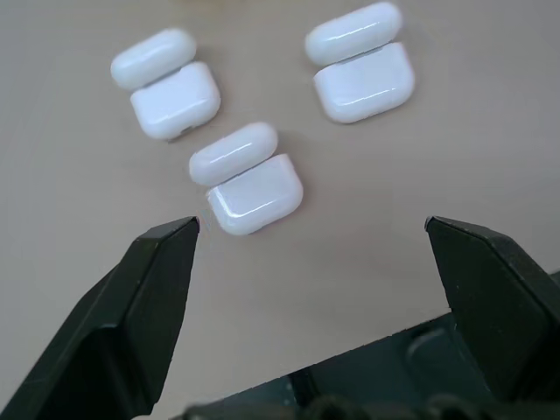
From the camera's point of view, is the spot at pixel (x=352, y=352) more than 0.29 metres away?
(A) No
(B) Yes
(A)
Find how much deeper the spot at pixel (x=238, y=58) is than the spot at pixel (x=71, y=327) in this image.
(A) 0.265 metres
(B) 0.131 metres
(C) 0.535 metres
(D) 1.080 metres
(B)
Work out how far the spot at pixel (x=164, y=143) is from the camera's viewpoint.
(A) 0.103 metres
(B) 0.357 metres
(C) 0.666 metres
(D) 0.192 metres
(D)
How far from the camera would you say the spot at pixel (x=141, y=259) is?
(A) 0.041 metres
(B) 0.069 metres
(B)
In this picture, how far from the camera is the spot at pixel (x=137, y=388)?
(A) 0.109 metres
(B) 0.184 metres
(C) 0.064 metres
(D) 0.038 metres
(C)
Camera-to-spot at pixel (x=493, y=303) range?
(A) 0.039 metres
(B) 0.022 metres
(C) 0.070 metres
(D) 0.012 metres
(C)
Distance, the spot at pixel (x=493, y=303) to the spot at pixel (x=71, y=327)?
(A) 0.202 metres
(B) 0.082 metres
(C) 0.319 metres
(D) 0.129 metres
(B)
